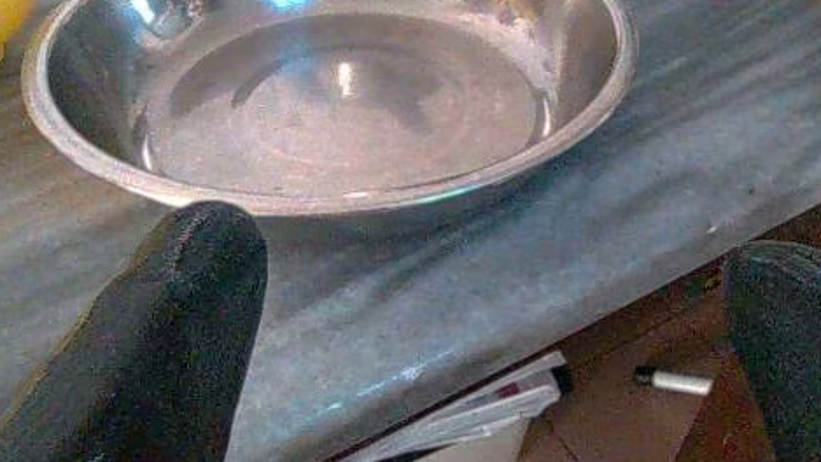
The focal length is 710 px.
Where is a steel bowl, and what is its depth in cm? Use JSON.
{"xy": [349, 67], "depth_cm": 23.2}
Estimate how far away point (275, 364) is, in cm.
15.0
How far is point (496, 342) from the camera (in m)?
0.161
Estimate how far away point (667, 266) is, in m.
0.182
